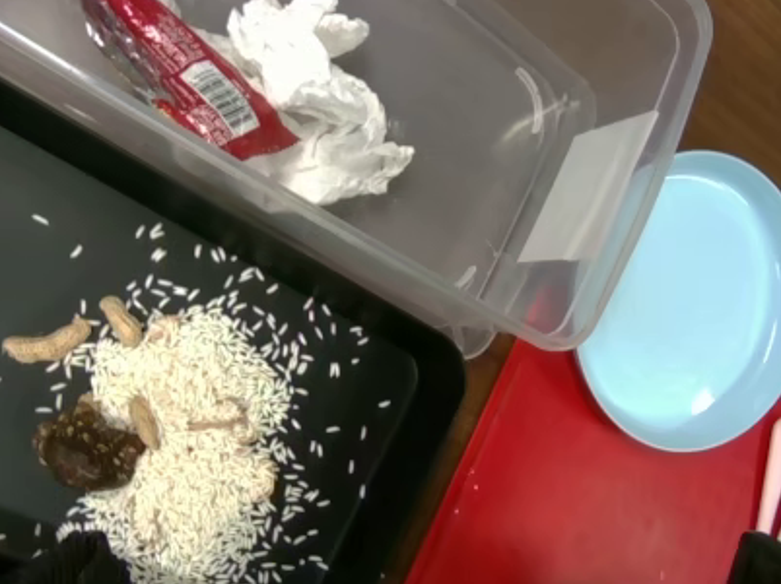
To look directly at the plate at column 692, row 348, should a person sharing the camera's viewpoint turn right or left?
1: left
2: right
2
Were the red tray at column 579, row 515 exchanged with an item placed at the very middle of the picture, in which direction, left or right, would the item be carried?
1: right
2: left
1
